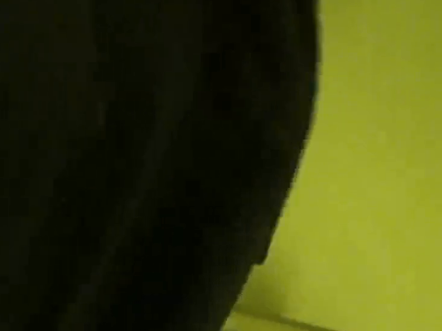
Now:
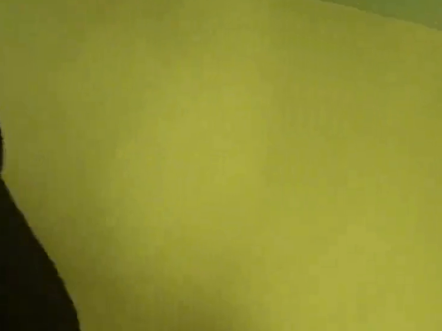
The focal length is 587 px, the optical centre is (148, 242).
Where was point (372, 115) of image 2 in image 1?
[349, 57]
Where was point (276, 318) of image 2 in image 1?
[283, 241]
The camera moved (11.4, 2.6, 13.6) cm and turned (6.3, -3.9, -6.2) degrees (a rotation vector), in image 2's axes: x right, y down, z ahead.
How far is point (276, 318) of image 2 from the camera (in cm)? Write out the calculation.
Same point in image 1: (283, 241)
Lens distortion: small
Corrected for the turn = (283, 241) rotated by (-6.3, 3.9, 6.2) degrees = (323, 323)
Disparity in x = 323 - 276 = 47 px
Pixels from centre = 323 - 148 = 175 px
Depth = (focal length * move right - pixels from centre * move ahead) / disparity = (587 * 11.4 - 175 * 13.6) / 47 = (6691.8 - 2380) / 47 = 4311.8 / 47 = 91.7 cm
